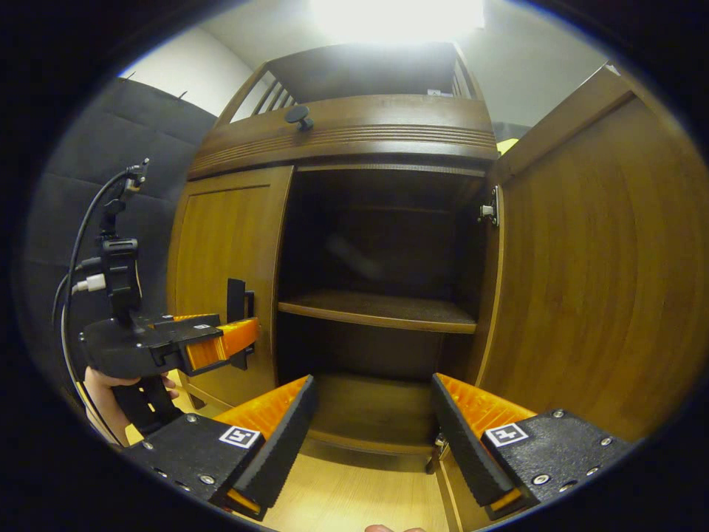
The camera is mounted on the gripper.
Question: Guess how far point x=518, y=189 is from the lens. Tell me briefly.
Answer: The camera is 0.181m from point x=518, y=189.

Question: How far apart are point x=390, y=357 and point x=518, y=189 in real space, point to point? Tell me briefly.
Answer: Estimated: 0.645m.

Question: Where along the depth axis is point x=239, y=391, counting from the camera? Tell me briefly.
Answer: About 0.332m from the camera.

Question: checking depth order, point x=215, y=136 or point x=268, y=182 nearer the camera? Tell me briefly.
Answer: Point x=268, y=182, it seems.

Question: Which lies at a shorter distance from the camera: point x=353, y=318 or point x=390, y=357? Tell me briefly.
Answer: Looks like point x=353, y=318.

